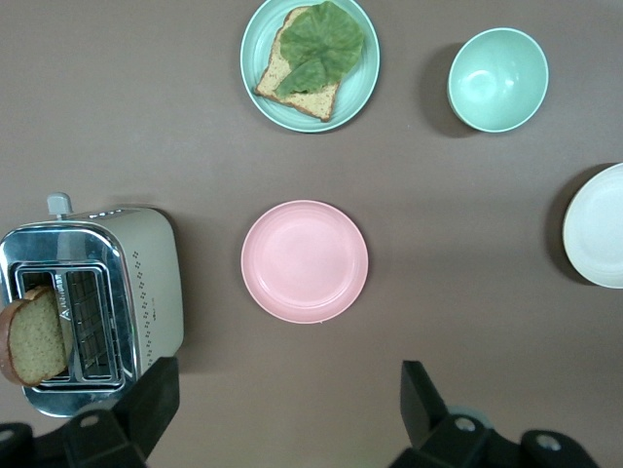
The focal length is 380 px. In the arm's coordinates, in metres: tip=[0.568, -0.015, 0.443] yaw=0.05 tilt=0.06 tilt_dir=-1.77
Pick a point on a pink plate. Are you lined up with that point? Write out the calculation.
Pink plate: pixel (304, 251)
Spot straight below the gripper: (312, 237)
Offset right in the picture ≈ -0.013 m
Offset up in the picture ≈ -0.022 m
Picture right, in the arm's axes = (cos(yaw), sin(yaw)) = (cos(0.05), sin(0.05)) = (0.999, 0.050)
Picture up, in the arm's axes = (-sin(yaw), cos(yaw)) = (-0.050, 0.999)
Move = offset right × picture right + offset up × picture up = -0.013 × (0.999, 0.050) + (-0.022) × (-0.050, 0.999) = (-0.012, -0.023) m
New position = tip + move = (0.568, -0.015) + (-0.012, -0.023) = (0.556, -0.038) m
Length of the move = √((-0.012)² + (-0.023)²) = 0.026 m
Lined up (within 0.02 m)? 0.026 ≥ 0.02, so no
